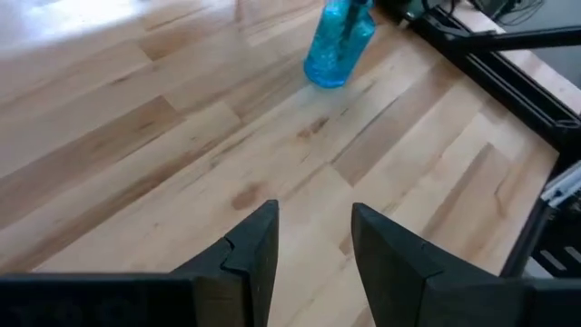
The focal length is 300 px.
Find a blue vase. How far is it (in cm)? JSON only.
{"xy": [338, 45], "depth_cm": 34.0}
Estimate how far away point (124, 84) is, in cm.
32.1
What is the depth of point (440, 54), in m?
0.482
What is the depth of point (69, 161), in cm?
27.3
